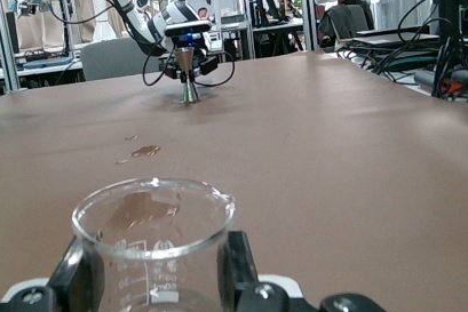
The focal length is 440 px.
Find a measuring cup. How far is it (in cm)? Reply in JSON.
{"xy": [153, 234], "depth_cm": 15.5}
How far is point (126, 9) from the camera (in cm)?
111.2
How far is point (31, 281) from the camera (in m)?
0.338
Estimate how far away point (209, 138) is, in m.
0.703
